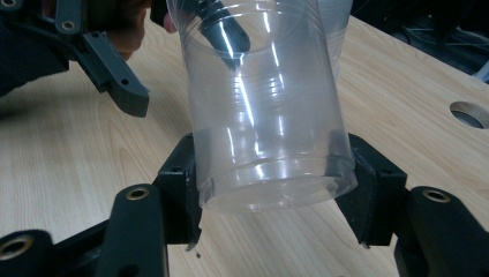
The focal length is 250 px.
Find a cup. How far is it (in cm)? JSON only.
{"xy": [276, 164], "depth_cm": 6.3}
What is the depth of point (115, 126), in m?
0.29
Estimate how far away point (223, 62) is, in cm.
7.3
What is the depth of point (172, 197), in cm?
7.0
